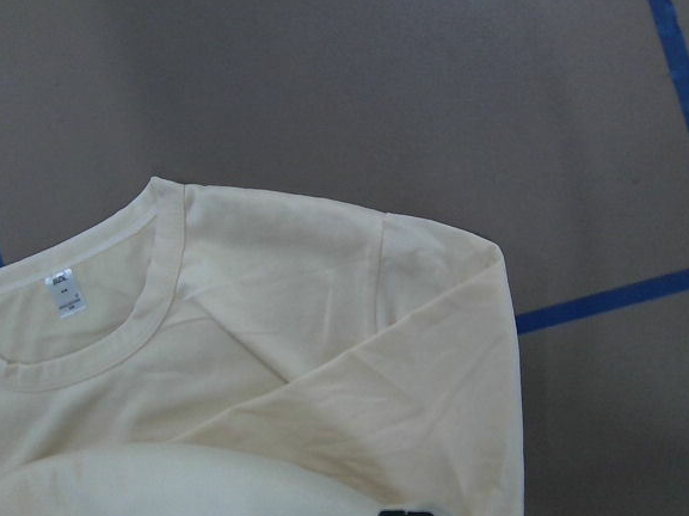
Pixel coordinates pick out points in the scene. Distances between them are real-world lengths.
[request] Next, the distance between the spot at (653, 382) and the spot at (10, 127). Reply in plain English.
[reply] The spot at (653, 382) and the spot at (10, 127) sit about 38.7 cm from each other.
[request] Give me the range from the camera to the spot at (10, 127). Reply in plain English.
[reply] The spot at (10, 127) lies at roughly 33.6 cm from the camera.
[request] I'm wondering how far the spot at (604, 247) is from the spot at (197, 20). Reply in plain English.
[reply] The direct distance between the spot at (197, 20) and the spot at (604, 247) works out to 24.7 cm.
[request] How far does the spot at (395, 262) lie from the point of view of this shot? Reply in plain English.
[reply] The estimated depth of the spot at (395, 262) from the camera is 28.3 cm.
